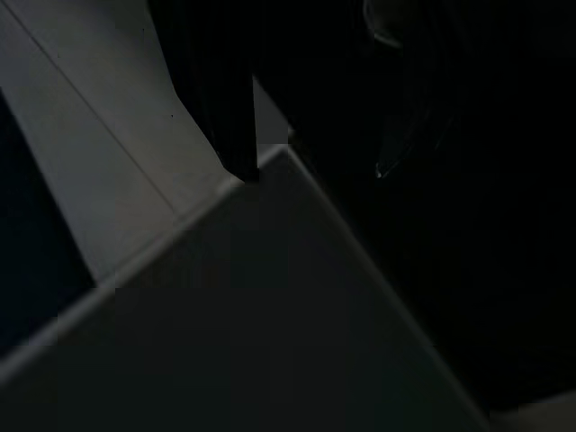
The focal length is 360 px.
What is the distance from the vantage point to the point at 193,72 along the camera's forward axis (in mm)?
73

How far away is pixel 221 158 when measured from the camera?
97 millimetres

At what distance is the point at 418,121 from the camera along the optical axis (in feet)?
0.283
